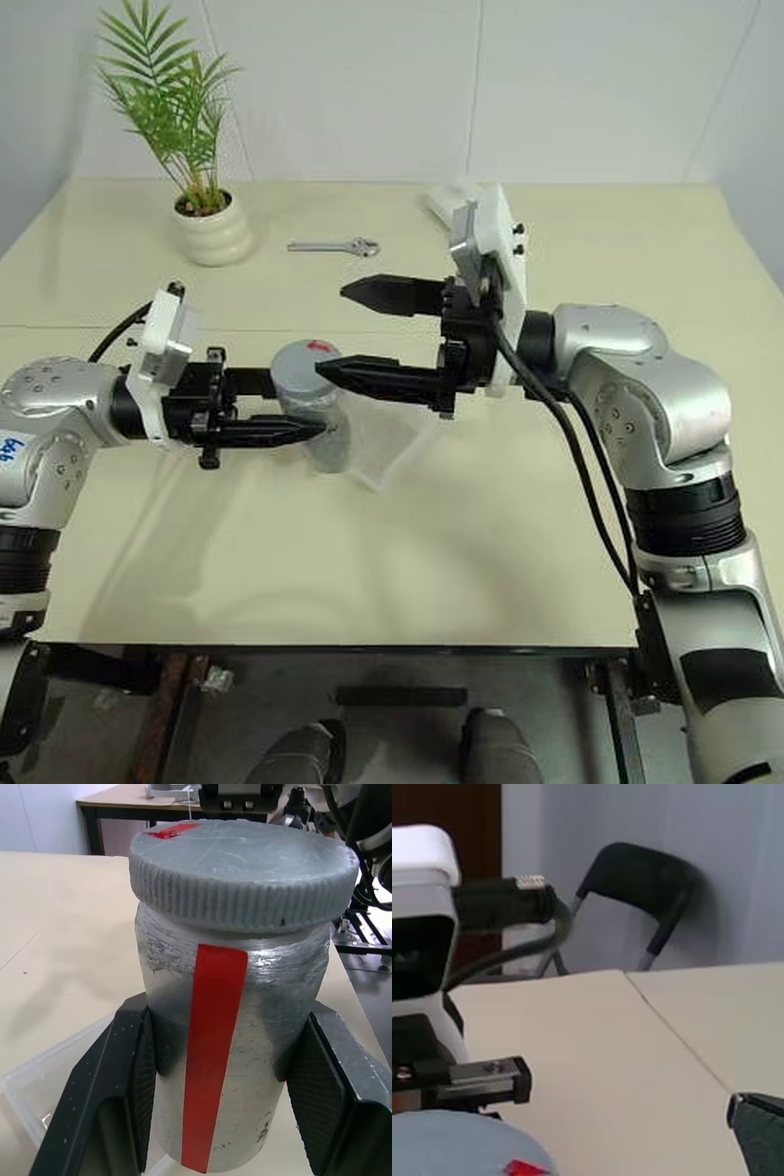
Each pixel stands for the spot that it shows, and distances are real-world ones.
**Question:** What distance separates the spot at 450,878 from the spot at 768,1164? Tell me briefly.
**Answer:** That's roughly 12.0 cm.

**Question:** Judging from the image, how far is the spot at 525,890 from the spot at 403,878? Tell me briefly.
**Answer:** Approximately 4.2 cm.

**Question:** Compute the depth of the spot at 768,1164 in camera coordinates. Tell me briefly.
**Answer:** Its depth is about 9.8 cm.

